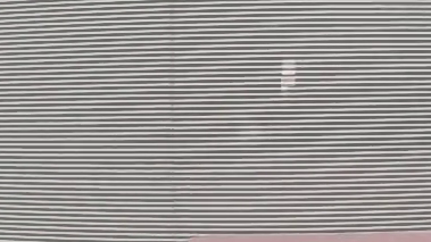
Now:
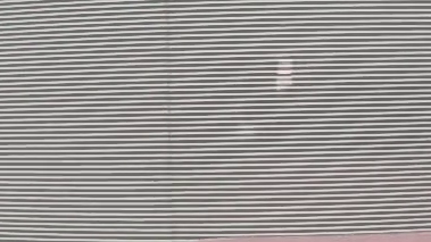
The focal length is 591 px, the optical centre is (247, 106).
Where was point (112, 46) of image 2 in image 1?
[114, 45]
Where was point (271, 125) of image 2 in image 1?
[273, 125]
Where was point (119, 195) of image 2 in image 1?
[120, 193]
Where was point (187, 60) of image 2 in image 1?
[187, 60]
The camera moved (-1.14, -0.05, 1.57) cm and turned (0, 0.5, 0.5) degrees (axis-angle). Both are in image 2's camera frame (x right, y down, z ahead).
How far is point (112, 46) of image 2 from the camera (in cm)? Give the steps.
Match in image 1: (114, 45)
Lens distortion: small
With the camera's turn undone = (114, 45) rotated by (0, -0.5, -0.5) degrees = (108, 46)
Disparity in x = 108 - 112 = -4 px, too small to triangulate
Depth by eye ≈ 117.2 cm
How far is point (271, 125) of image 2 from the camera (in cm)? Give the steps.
Match in image 1: (273, 125)
Lens distortion: small
With the camera's turn undone = (273, 125) rotated by (0, -0.5, -0.5) degrees = (268, 125)
Disparity in x = 268 - 271 = -3 px, too small to triangulate
Depth by eye ≈ 116.4 cm
